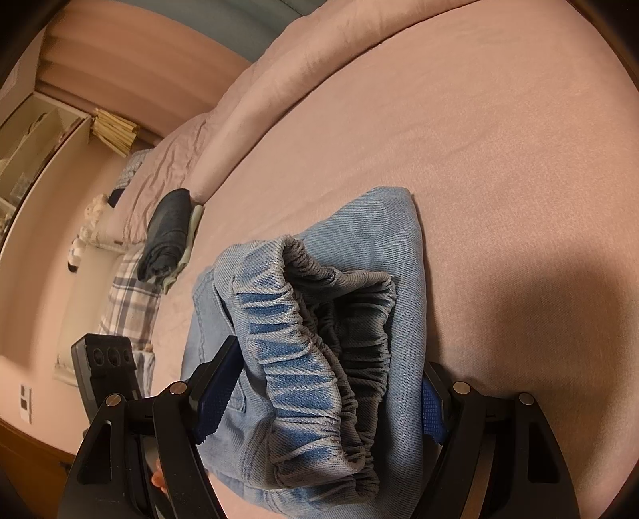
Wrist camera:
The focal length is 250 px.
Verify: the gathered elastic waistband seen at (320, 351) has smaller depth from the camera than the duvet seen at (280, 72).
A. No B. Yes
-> B
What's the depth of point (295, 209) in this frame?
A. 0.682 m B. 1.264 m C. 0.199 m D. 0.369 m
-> C
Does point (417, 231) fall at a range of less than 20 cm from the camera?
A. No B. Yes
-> B
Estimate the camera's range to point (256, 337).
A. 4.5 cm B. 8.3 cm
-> B
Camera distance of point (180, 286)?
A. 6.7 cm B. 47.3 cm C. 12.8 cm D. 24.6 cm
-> B
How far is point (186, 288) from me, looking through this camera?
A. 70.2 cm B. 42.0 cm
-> B
